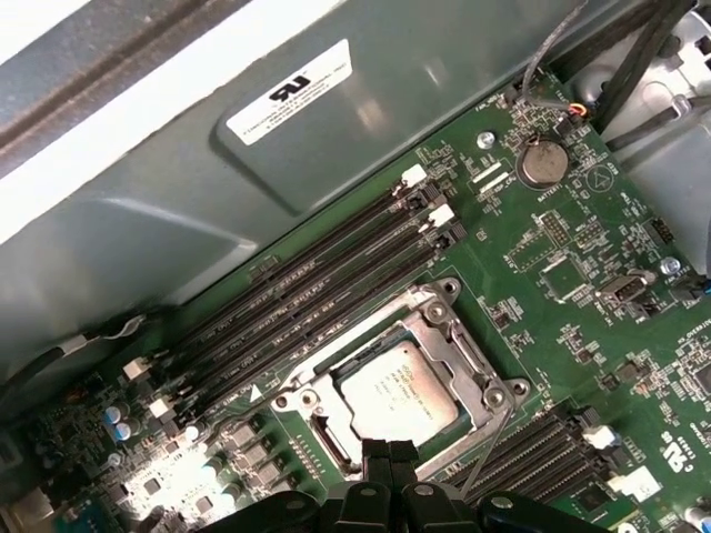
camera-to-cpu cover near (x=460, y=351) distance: 195 millimetres
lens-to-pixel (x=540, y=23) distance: 161 millimetres
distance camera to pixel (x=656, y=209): 212 millimetres
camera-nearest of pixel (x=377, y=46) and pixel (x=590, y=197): pixel (x=377, y=46)
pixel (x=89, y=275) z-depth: 121 millimetres
